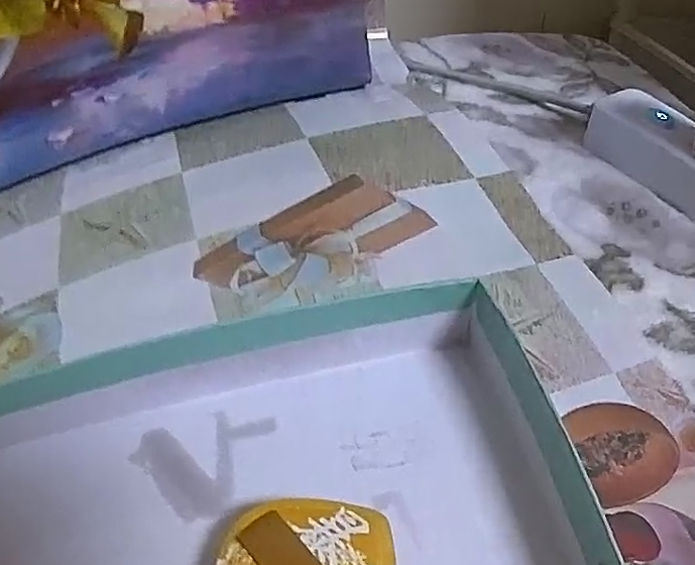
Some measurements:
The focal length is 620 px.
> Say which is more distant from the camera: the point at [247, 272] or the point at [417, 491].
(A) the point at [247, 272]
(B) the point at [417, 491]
(A) the point at [247, 272]
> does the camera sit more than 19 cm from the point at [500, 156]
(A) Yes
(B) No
(A) Yes
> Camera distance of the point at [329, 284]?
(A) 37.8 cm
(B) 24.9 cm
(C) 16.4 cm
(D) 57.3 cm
(B) 24.9 cm
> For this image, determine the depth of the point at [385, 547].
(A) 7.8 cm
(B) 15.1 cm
(B) 15.1 cm
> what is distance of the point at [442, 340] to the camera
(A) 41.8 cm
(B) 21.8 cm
(B) 21.8 cm
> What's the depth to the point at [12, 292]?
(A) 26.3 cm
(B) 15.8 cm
(A) 26.3 cm
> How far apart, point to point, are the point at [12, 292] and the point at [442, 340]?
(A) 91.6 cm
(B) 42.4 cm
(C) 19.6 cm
(C) 19.6 cm
